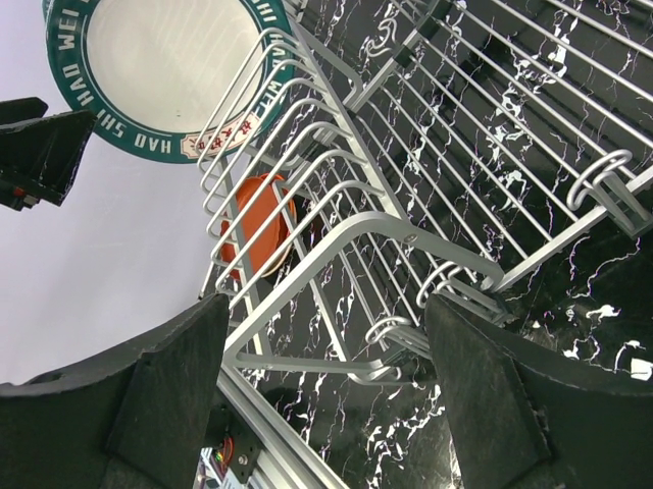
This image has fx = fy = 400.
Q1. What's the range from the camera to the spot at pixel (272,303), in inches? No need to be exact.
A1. Around 9 inches.

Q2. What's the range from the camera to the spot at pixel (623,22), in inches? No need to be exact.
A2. Around 14 inches.

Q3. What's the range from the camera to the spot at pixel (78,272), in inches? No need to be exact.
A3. Around 29 inches.

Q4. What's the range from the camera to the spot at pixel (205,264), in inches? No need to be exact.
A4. Around 35 inches.

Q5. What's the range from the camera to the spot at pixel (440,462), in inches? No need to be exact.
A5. Around 15 inches.

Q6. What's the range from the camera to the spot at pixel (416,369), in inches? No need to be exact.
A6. Around 17 inches.

